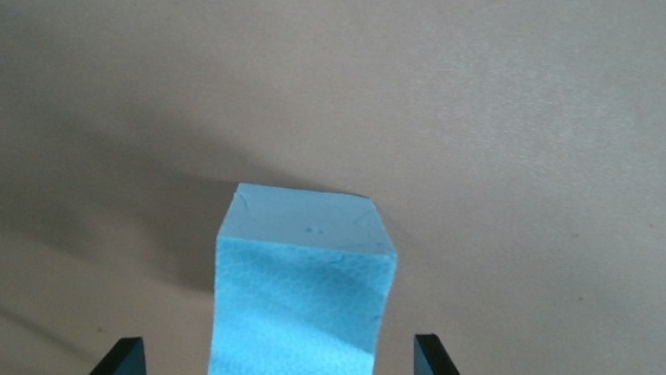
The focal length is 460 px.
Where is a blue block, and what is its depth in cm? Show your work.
Position in the image: (305, 259)
Edges: (216, 284), (386, 300)
Size in pixels = sqrt((386 - 216)^2 + (300 - 284)^2) = 171 px
Actual size ≈ 5.4 cm
Depth = focal length * actual size / size in pixels = 460 * 5.4 / 171 = 14.5 cm
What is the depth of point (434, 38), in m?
0.182
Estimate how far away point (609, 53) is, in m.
0.185
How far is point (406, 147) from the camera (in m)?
0.194
